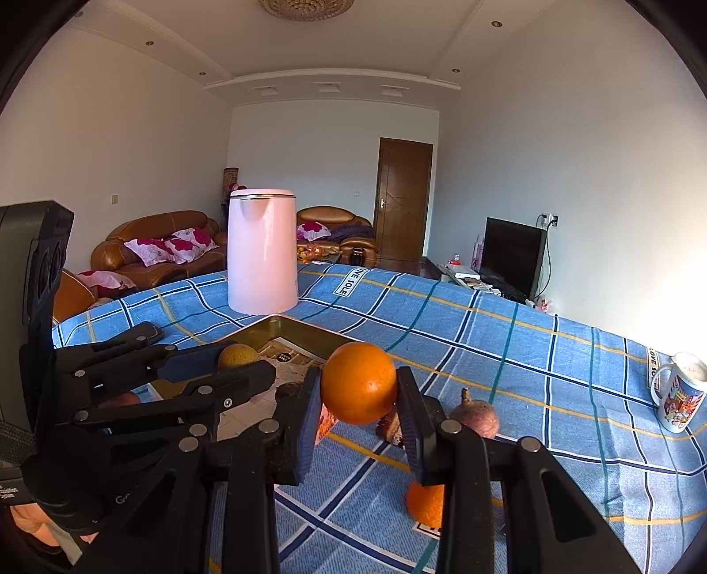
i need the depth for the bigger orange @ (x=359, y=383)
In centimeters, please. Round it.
10

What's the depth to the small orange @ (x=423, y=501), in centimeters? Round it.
14

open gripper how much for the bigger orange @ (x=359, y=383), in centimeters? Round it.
3

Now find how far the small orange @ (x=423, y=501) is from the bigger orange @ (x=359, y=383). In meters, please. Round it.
0.11

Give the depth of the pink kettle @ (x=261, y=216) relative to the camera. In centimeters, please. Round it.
40

